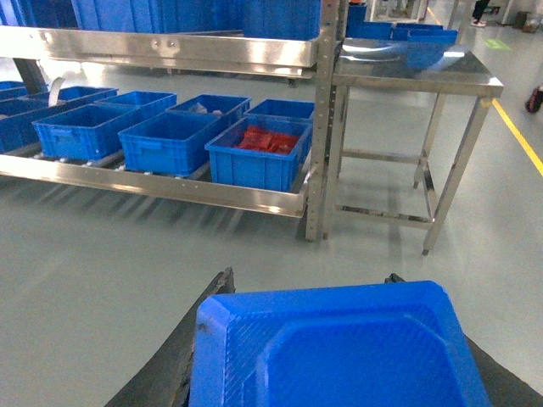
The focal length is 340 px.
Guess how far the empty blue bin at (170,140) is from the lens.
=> I'd estimate 1.378 m.
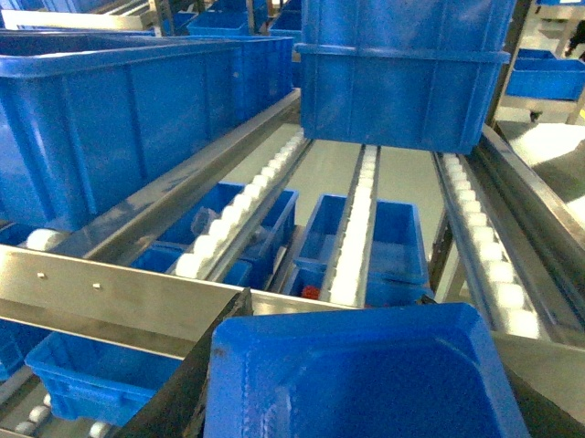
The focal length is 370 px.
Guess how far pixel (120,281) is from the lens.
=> I'd estimate 0.304 m.
